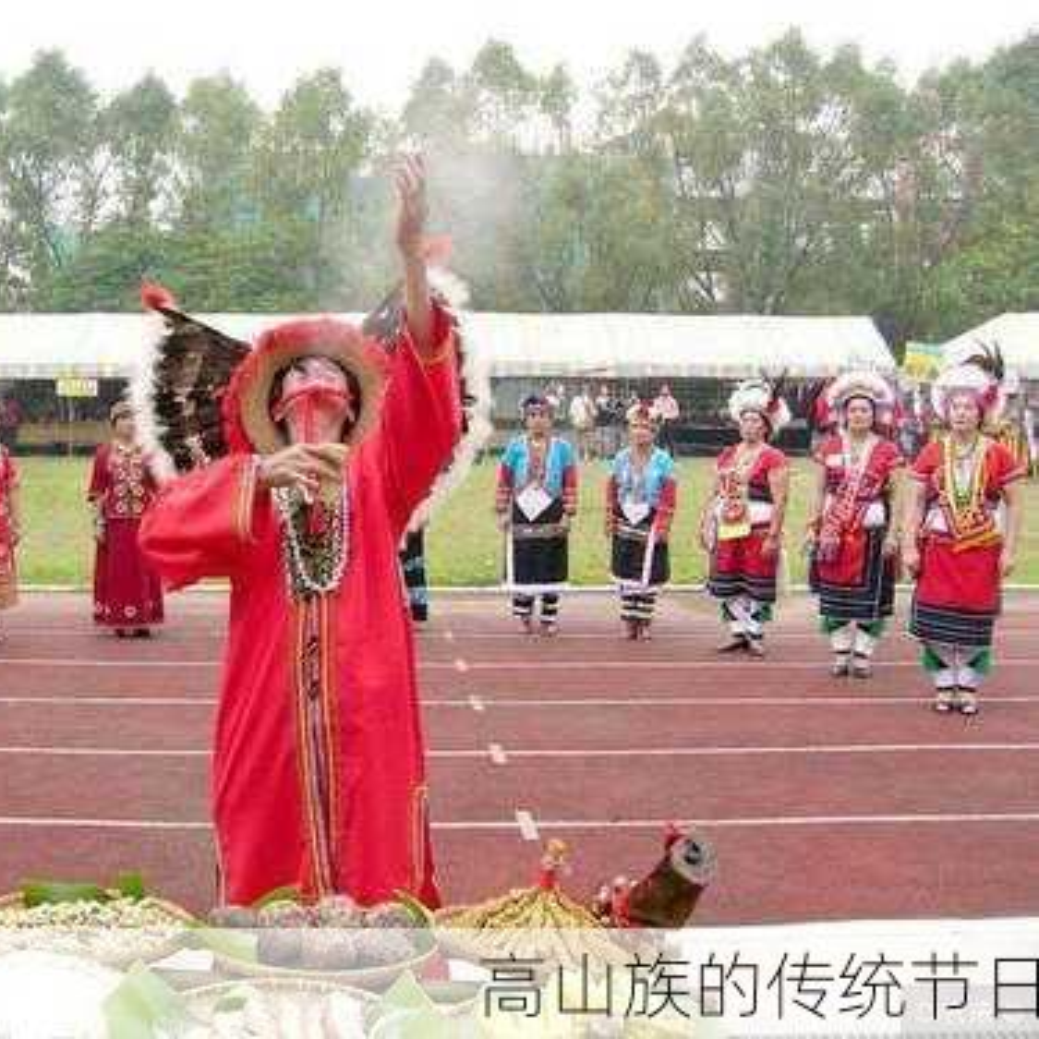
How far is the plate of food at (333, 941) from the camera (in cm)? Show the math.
Edges: (200, 943), (436, 941)
Real span ≈ 36.5 cm
Span in pixels = √((436 − 200)² + (943 − 941)²) = 236 px
Focal length ≈ 1690 px
Distance = focal length × real span / span in pixels = 1690 × 36.5 / 236 = 261.4 cm
